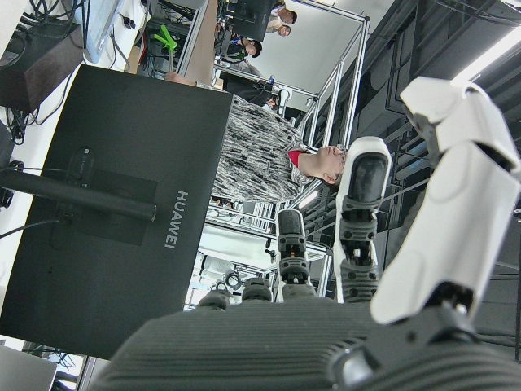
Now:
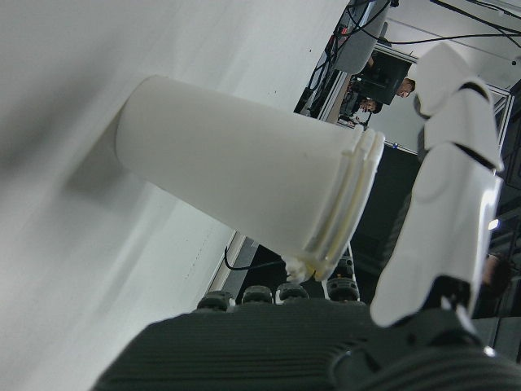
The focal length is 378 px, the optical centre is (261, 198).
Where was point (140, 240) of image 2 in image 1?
out of view
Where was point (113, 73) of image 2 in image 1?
out of view
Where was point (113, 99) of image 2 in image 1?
out of view
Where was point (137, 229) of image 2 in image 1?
out of view
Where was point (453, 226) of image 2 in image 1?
moved
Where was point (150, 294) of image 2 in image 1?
out of view
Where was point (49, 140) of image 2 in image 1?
out of view
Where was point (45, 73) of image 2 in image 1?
out of view
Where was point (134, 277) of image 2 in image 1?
out of view
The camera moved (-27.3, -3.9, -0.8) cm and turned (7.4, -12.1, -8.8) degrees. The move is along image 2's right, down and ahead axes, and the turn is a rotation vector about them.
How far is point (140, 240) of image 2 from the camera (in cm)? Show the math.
Match in image 1: out of view, so can't triangulate
Depth ≈ 26.1 cm
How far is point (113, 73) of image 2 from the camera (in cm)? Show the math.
Match in image 1: out of view, so can't triangulate
Depth ≈ 16.1 cm
